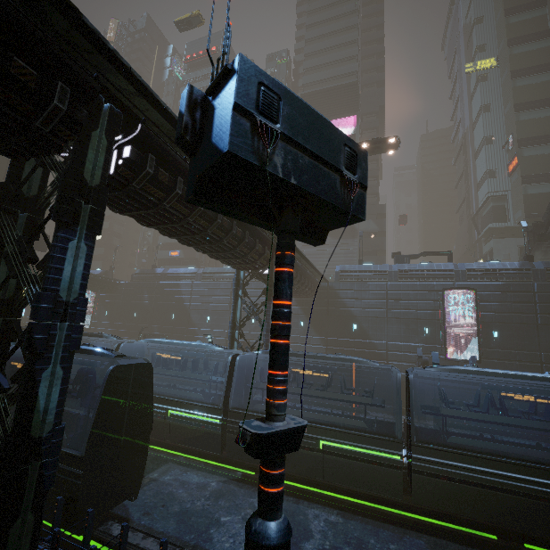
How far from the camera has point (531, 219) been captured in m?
40.8

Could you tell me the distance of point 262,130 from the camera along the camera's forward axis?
342 centimetres

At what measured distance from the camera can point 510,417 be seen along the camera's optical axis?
10.7 m

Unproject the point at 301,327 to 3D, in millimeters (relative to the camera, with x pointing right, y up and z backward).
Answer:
(2985, -5892, -31737)

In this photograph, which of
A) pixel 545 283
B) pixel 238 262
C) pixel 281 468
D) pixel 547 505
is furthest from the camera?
pixel 545 283

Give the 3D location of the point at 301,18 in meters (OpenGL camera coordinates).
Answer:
(5.49, 52.53, -59.11)

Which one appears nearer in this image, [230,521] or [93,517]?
[93,517]

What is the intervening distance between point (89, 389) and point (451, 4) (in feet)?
331

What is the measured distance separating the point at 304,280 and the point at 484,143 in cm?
4477

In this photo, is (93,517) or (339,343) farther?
(339,343)

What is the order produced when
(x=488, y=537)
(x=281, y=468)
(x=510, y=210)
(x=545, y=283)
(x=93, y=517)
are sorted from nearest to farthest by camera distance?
(x=281, y=468), (x=93, y=517), (x=488, y=537), (x=545, y=283), (x=510, y=210)

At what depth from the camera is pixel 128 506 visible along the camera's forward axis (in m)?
11.3

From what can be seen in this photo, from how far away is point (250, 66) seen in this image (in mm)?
3359

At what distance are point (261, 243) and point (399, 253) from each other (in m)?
21.8

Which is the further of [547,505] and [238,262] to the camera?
[238,262]

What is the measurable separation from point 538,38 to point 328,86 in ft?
108

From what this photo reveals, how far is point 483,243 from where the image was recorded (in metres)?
48.0

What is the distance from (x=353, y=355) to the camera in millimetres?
29091

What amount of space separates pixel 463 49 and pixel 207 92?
3195 inches

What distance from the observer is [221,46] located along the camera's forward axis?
5904 cm

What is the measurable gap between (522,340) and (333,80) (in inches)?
1753

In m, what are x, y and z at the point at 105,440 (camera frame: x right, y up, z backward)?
(-5.50, -5.39, -9.16)

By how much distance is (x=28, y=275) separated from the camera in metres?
6.66
